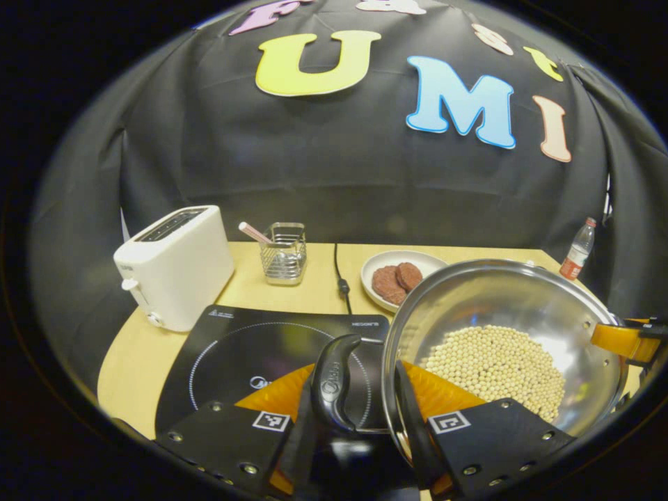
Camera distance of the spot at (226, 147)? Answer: 0.510 m.
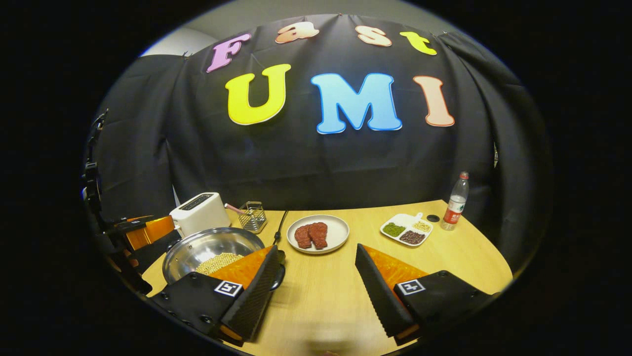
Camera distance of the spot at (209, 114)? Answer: 0.474 m.
